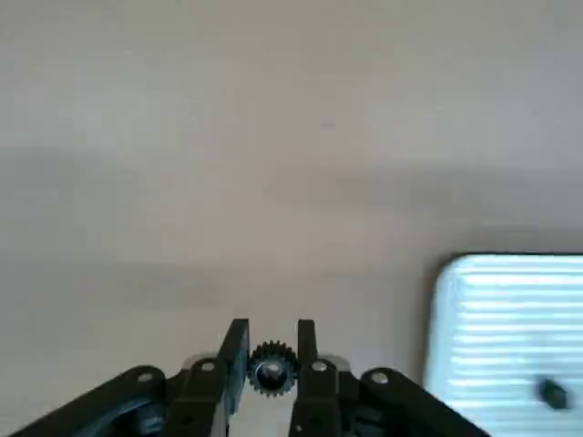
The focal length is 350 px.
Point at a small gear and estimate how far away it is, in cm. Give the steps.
Pixel: (271, 372)
Edges: (272, 340), (272, 395)
Span in pixels = 395 - 340 = 55 px
True span ≈ 2.1 cm
Distance from the camera = focal length · true span / span in pixels = 350 · 2.1 / 55 = 13.4 cm
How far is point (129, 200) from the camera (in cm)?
25.4
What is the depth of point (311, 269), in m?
0.271
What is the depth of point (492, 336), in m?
0.289
